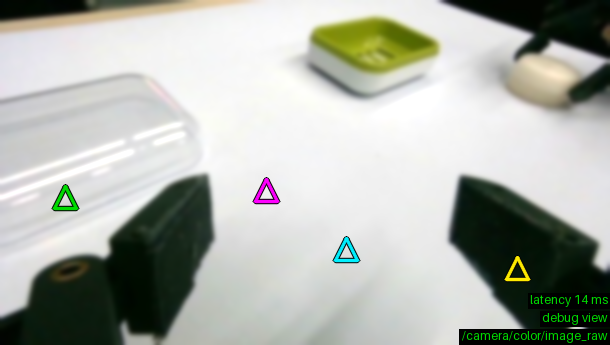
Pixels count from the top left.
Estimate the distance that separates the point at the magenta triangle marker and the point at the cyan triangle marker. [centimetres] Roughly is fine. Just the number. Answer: 6
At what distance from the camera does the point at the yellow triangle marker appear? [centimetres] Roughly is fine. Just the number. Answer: 7
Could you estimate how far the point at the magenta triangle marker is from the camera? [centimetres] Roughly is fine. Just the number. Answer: 21
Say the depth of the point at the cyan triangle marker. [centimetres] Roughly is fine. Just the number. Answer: 19
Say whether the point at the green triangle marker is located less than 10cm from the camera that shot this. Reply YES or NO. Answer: NO
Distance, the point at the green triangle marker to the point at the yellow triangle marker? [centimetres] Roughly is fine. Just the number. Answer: 22
